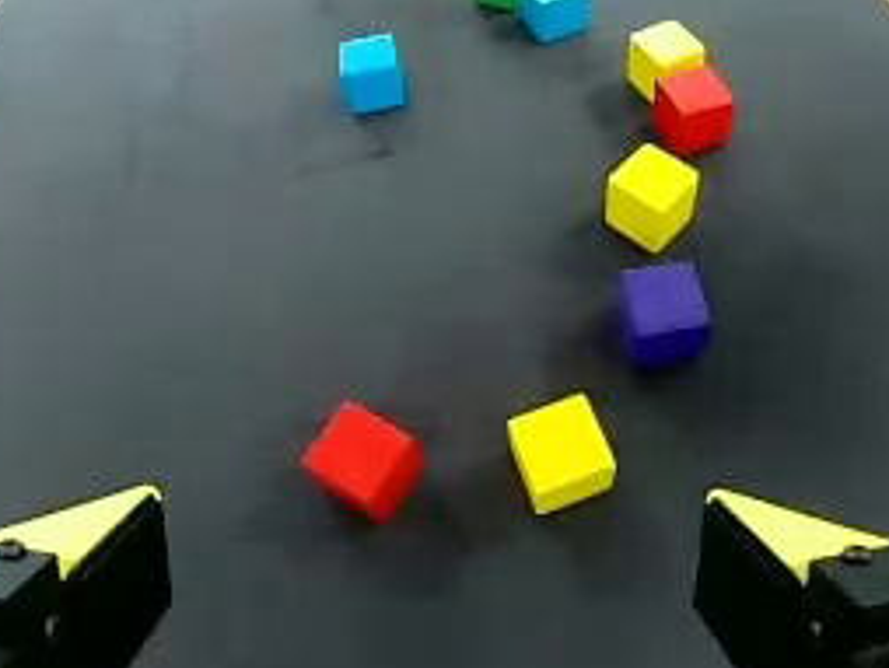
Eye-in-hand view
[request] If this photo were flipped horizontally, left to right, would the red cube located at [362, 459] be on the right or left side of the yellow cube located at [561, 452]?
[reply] right
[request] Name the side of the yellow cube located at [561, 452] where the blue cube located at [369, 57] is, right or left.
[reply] left
